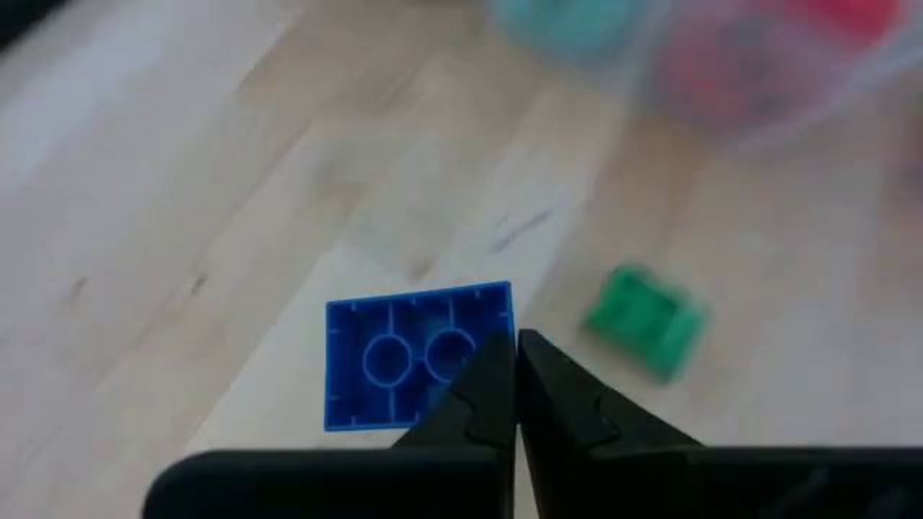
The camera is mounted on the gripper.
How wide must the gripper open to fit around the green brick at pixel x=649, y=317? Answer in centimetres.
4.5 centimetres

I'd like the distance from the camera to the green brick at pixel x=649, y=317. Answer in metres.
0.199 metres

